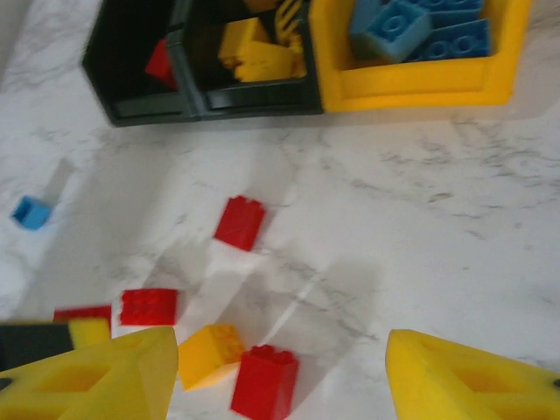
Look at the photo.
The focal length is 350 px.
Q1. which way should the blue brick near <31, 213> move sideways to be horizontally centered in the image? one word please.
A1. right

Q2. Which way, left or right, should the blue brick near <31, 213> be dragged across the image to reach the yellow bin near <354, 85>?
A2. right

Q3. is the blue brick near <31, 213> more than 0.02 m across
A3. yes

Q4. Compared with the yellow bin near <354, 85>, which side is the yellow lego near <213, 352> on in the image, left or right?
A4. left

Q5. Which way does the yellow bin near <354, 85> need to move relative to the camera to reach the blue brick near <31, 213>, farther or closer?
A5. farther

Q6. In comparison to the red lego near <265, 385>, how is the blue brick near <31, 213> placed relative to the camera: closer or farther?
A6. farther

